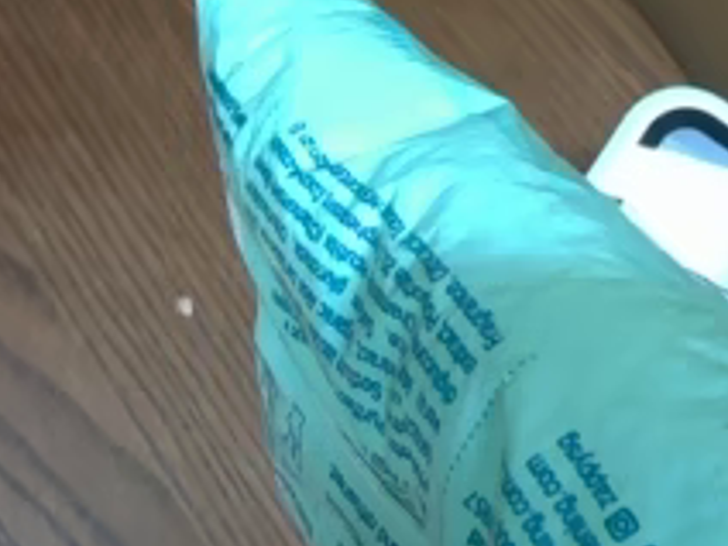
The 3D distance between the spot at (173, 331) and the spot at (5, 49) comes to 11.5 cm.
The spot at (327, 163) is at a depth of 10.8 cm.
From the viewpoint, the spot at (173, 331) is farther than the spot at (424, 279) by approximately 29.4 cm.
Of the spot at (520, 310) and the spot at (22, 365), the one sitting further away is the spot at (22, 365).
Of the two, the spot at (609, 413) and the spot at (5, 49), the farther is the spot at (5, 49).
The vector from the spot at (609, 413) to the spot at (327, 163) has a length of 4.2 cm.
